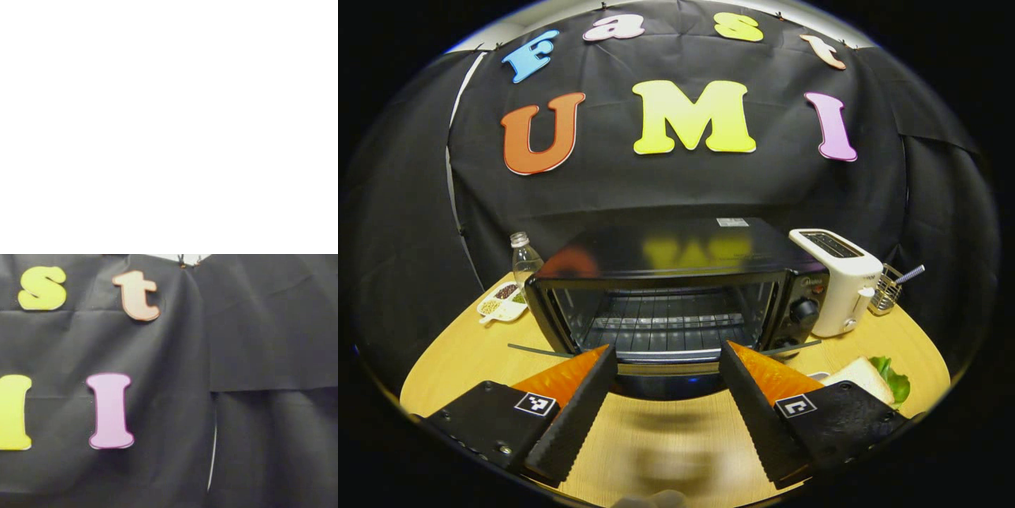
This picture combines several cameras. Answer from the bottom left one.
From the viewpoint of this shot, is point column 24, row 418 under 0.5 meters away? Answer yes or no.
No.

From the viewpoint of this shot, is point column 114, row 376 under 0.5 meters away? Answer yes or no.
No.

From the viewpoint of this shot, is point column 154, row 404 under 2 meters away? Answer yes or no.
Yes.

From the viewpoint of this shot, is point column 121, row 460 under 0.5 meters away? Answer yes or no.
No.

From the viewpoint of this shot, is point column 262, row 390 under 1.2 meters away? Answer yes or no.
Yes.

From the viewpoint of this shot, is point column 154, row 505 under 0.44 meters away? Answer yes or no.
No.

